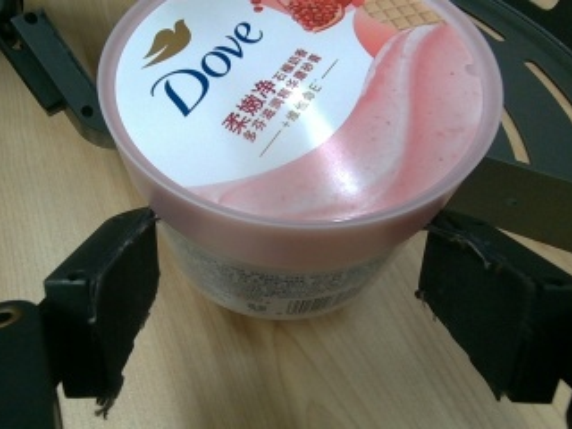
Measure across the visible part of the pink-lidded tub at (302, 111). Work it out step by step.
Actual span ~ 6.5 cm
Edge pixels: (124, 159), (481, 159)
Span in pixels = 481 - 124 = 357 px
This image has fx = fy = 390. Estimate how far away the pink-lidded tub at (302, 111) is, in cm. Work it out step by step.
Depth = focal length * actual span / span in pixels = 390 * 6.5 / 357 = 7.1 cm
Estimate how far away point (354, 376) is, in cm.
14.9
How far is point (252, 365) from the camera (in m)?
0.150
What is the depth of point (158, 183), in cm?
6.7
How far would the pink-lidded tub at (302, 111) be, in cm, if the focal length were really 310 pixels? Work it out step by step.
Depth = focal length * actual span / span in pixels = 310 * 6.5 / 357 = 5.6 cm
